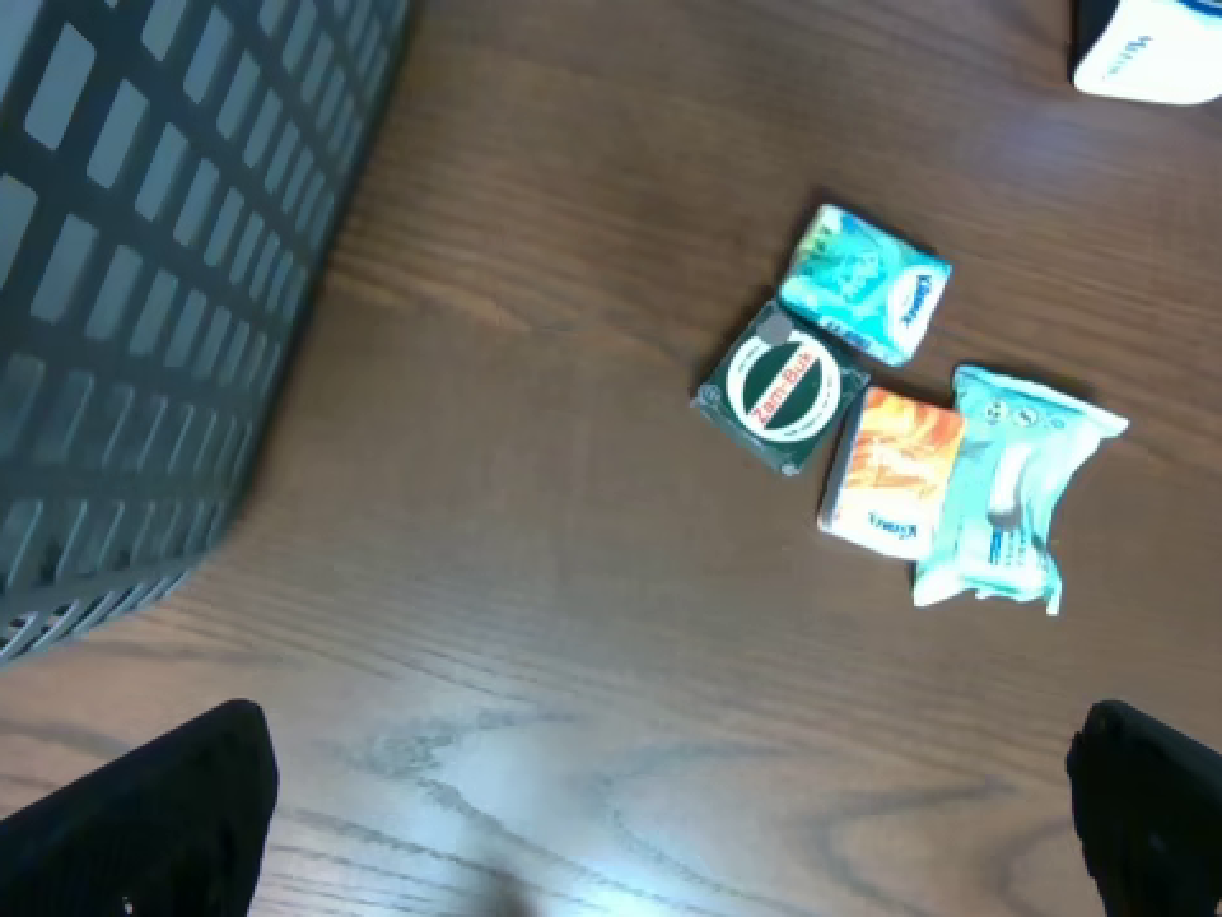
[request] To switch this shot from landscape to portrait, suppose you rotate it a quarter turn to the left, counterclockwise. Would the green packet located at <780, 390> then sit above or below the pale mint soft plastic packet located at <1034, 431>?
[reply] below
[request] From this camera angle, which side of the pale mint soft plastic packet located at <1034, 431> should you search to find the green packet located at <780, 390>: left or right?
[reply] left
